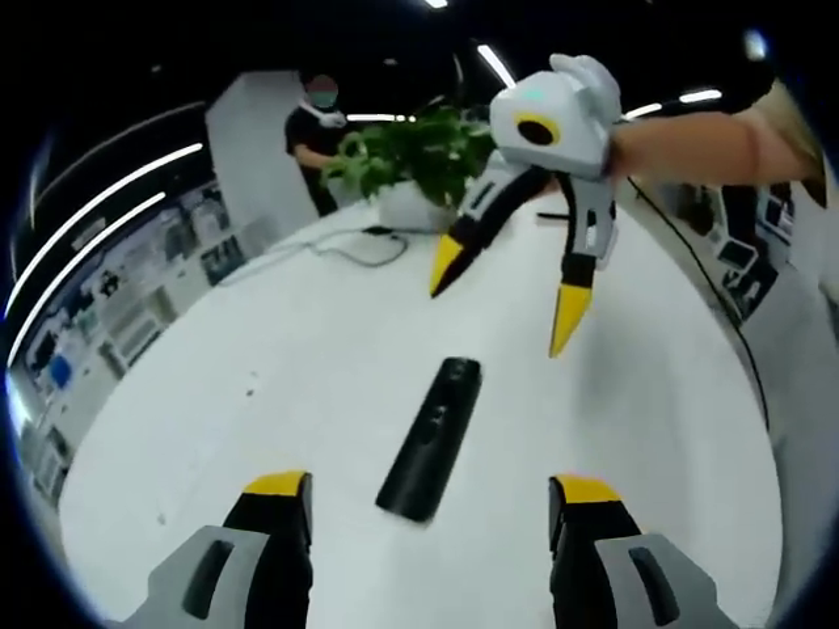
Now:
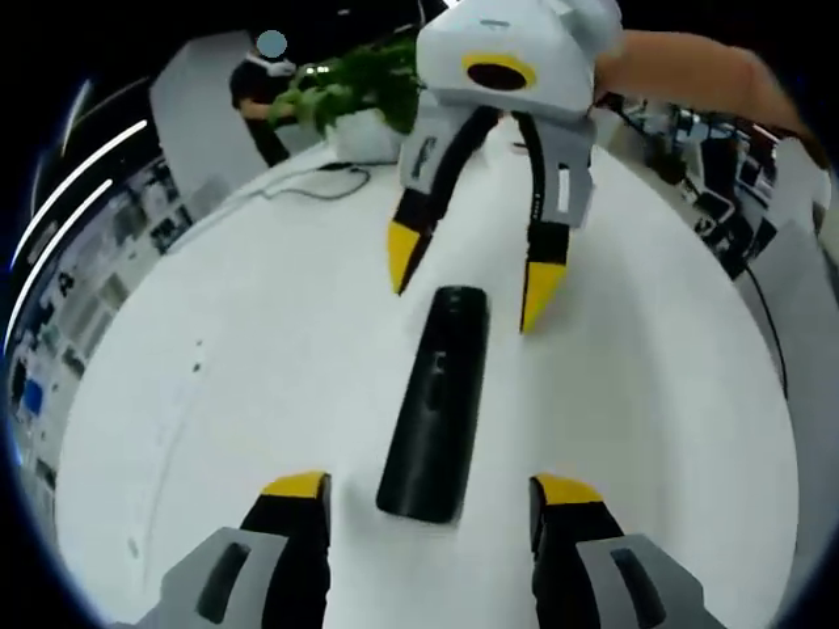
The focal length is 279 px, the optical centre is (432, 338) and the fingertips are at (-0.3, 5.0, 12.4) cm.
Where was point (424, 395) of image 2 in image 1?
[420, 434]
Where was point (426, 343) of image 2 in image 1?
[430, 397]
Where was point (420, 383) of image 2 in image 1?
[421, 421]
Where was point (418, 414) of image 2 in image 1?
[415, 446]
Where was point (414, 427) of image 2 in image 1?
[411, 454]
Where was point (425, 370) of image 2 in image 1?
[425, 417]
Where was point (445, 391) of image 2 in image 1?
[439, 429]
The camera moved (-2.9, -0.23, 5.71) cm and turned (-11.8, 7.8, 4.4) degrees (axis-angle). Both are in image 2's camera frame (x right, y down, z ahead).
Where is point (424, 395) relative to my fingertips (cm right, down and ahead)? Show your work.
In image 1: (420, 434)
Lens distortion: small
With the camera's turn undone = (420, 434) rotated by (11.8, -7.8, -4.4) degrees = (388, 376)
Shift in x = 388 - 424 = -36 px
Pixels from centre = 388 - 432 = -44 px
Depth = (focal length * move right - pixels from centre * move ahead) / shift = (279 * (-2.9) - (-44) * 5.71) / (-36) = (-809.1 - (-251.24)) / (-36) = -557.86 / (-36) = 15.5 cm
Right of the camera = (x - centre x) * depth / focal length = (424 - 432) * 15.5 / 279 = -0.4 cm
Down from the camera = (y - centre y) * depth / focal length = (395 - 338) * 15.5 / 279 = 3.2 cm
From the fingertips = (right, down, depth) - fingertips = (-0.4, 3.2, 15.5) - (-0.3, 5.0, 12.4) = (-0.1, -1.8, 3.1) cm
Is that point where the fingertips would close? no
